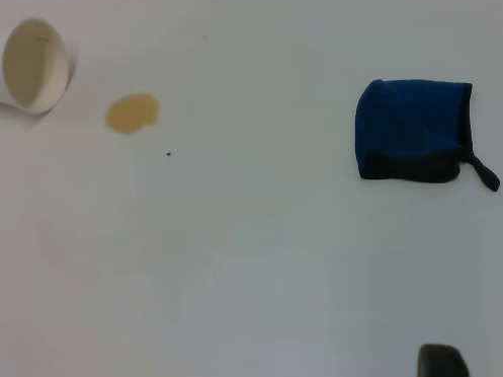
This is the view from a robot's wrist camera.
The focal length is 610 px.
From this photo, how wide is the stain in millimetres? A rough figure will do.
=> 56
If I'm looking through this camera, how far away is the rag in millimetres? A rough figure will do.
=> 609
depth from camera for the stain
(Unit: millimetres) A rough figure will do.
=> 626
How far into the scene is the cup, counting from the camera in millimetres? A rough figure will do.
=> 613
